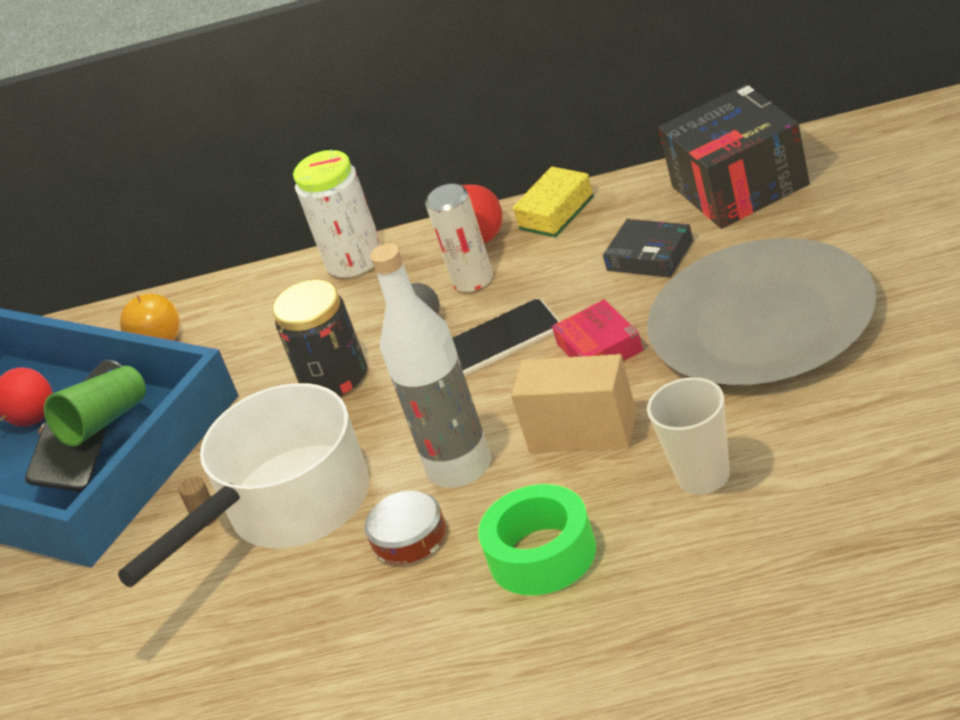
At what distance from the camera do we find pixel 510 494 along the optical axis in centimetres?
213.9

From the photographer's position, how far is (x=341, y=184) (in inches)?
99.44

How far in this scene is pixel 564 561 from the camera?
6.769 feet

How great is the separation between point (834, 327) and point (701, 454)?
28.5cm

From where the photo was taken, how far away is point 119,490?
2.31 metres

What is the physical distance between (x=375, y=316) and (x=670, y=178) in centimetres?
41.4

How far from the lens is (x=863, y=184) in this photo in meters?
2.48

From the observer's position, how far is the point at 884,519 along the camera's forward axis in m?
2.04

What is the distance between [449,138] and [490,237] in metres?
0.37

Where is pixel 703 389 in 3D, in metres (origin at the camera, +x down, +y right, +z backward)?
(0.031, 0.234, -2.121)

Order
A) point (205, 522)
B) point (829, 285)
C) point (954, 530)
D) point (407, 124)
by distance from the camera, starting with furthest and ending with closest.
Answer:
1. point (407, 124)
2. point (829, 285)
3. point (205, 522)
4. point (954, 530)

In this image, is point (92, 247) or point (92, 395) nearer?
point (92, 395)

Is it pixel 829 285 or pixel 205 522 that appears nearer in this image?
pixel 205 522

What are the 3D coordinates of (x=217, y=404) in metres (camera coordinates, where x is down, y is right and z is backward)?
(0.054, -0.316, -2.441)

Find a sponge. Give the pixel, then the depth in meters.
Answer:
(553, 202), 2.555 meters

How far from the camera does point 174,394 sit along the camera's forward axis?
2.38m

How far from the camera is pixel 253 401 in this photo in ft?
7.58

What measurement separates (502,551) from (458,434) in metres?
0.18
